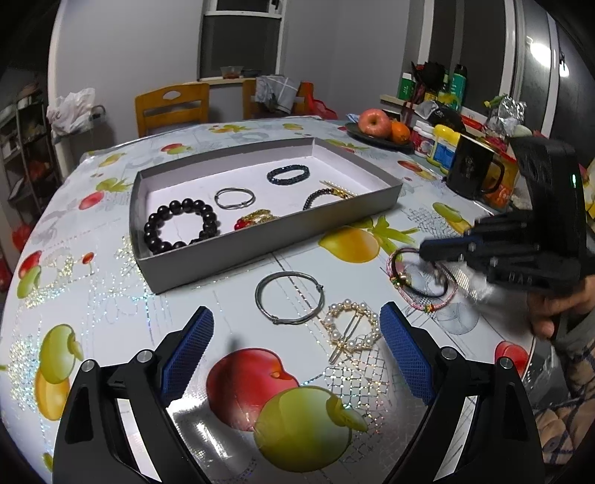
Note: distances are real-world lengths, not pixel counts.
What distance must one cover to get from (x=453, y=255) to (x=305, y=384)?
0.502 feet

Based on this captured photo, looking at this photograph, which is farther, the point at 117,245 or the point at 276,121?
the point at 276,121

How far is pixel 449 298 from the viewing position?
0.17m

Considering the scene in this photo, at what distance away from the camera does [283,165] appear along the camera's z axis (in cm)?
34.6

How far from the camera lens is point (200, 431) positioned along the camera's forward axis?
3.40 inches

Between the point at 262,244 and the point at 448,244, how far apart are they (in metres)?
0.16

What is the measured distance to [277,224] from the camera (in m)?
0.18

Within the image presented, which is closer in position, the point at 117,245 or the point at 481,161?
the point at 117,245

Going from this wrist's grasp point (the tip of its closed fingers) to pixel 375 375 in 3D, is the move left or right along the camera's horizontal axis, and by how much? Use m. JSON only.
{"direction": "right", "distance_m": 0.049}

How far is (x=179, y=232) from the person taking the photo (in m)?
0.20

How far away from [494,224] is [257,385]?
0.779ft

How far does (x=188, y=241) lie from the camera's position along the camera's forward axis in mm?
195

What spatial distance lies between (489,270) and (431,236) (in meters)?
0.13

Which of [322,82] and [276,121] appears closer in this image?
[276,121]

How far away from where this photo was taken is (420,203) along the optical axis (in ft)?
1.00

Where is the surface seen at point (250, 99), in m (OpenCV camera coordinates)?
(-0.262, -0.810, 1.058)

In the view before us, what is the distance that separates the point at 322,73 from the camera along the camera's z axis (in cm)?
123.7

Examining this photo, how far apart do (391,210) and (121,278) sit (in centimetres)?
31.1

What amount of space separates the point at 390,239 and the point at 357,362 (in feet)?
0.47

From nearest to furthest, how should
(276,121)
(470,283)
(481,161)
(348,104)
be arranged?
1. (470,283)
2. (481,161)
3. (276,121)
4. (348,104)

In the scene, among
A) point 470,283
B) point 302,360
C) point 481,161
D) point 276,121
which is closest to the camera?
point 302,360

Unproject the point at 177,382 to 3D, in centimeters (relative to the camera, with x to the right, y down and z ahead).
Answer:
(-4.6, 5.2, 6.7)

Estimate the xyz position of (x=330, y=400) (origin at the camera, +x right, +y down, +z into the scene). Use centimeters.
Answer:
(1.9, 8.9, 11.0)

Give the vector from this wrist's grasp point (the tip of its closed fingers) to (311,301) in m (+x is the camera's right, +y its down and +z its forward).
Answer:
(0.010, 0.006, 0.034)

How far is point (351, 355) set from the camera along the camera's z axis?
13.3 centimetres

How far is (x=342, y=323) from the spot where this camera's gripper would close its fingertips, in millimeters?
42

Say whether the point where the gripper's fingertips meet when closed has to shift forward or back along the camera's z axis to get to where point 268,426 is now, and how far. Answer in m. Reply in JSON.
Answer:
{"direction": "back", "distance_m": 0.035}
